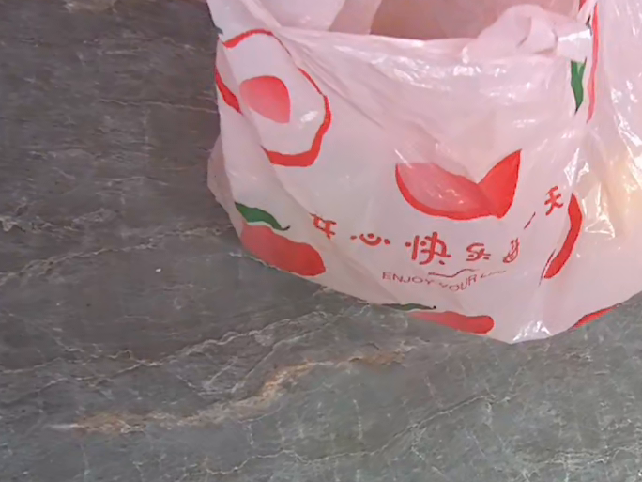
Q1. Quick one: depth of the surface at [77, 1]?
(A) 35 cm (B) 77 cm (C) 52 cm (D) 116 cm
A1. C

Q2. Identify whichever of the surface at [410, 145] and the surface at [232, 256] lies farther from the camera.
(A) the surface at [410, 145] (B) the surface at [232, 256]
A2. B

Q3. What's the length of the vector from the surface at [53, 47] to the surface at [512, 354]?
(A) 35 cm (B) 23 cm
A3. A

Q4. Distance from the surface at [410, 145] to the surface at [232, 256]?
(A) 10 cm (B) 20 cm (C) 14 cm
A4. B

